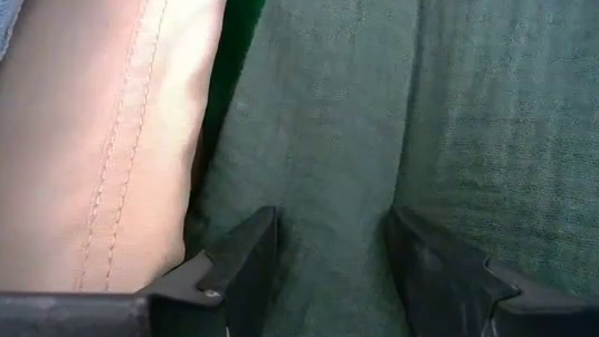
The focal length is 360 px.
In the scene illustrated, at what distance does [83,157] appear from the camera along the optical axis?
0.083 m

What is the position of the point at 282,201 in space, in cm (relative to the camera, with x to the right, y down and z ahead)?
(-0.5, 1.0, 11.0)

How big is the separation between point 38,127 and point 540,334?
0.101m

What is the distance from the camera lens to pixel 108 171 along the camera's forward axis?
0.277 ft

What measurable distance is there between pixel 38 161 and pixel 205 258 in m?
0.046

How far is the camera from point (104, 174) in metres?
0.084

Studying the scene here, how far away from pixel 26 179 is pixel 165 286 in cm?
4.6

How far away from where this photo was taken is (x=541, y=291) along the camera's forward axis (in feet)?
0.198

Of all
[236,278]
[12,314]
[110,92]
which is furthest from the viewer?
[110,92]

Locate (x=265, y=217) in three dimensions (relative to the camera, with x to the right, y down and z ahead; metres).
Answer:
(-0.009, 0.013, 0.095)

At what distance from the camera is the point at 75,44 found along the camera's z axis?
0.278ft

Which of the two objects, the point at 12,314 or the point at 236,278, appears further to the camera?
the point at 236,278

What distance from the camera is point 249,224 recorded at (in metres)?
0.088

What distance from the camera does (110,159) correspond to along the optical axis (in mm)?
85

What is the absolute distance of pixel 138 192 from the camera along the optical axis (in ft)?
0.284

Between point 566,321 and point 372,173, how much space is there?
6.7 cm

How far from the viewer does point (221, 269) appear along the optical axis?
66 mm

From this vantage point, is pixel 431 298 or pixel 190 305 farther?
pixel 431 298

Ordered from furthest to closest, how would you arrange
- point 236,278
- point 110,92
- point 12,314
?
1. point 110,92
2. point 236,278
3. point 12,314

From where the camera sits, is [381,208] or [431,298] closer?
[431,298]

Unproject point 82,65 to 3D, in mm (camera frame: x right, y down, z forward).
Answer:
(-53, -25, 85)

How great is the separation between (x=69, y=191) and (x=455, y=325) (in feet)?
0.281
